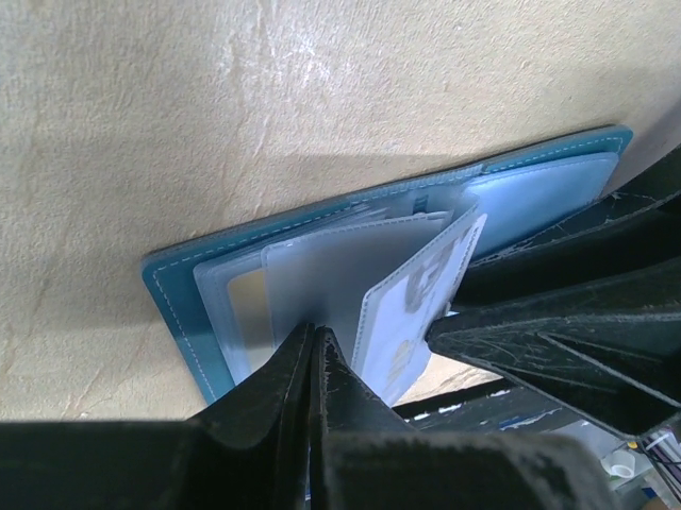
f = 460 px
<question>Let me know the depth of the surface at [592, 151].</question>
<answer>About 6.0 inches</answer>
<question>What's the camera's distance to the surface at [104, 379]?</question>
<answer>About 5.6 inches</answer>
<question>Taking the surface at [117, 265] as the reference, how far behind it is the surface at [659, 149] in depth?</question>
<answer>About 2.6 inches</answer>
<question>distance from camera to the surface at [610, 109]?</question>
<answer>About 5.9 inches</answer>
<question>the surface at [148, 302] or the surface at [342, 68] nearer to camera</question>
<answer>The surface at [342, 68]</answer>
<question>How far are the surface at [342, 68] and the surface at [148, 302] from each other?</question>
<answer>About 3.2 inches</answer>
